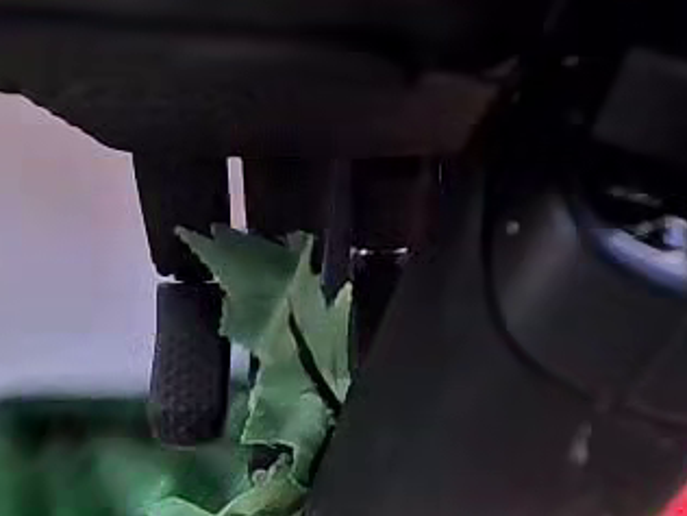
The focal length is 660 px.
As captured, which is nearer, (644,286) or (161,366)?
(644,286)

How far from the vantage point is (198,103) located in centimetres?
7.0

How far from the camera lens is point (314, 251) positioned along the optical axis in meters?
0.130

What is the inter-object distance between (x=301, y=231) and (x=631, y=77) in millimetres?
81

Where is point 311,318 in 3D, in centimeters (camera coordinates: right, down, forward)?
(-0.5, 1.1, 11.8)

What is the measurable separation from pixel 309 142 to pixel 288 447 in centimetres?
5.9

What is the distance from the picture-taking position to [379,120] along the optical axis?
73 millimetres

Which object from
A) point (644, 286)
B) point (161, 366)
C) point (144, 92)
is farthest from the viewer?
point (161, 366)

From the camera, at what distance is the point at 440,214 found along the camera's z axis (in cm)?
6.4

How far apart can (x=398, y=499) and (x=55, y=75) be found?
0.055m

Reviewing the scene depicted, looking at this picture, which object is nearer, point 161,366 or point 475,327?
point 475,327

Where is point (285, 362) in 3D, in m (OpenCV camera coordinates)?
(-0.010, 0.018, 0.114)

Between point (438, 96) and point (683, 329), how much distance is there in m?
0.031

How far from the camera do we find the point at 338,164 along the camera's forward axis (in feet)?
0.433

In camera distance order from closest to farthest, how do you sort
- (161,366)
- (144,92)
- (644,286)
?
1. (644,286)
2. (144,92)
3. (161,366)

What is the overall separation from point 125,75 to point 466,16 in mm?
32

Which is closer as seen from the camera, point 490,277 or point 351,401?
point 490,277

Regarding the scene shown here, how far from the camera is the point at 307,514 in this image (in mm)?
88

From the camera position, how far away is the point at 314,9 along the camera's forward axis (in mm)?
54

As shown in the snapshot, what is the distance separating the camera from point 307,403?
11.2 centimetres

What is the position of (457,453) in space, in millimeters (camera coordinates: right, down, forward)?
(11, 19, 62)

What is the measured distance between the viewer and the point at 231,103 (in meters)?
0.070
